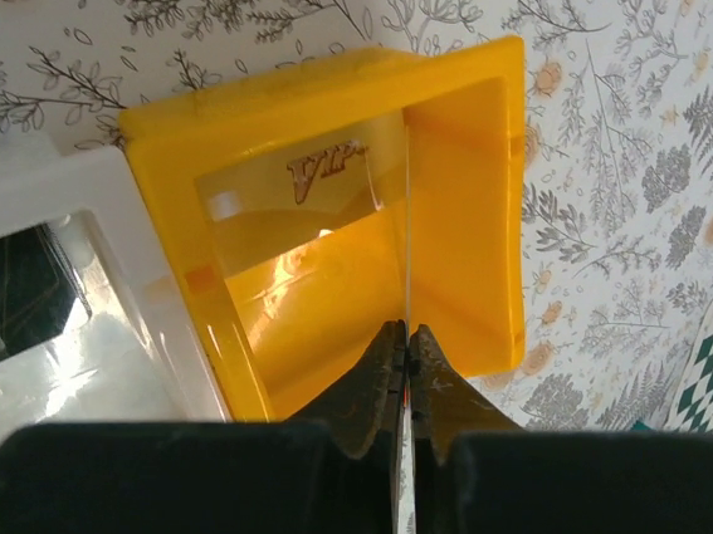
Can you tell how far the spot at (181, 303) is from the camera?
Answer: 13.8 cm
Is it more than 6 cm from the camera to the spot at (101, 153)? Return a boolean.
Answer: true
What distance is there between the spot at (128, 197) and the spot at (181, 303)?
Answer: 3.0 cm
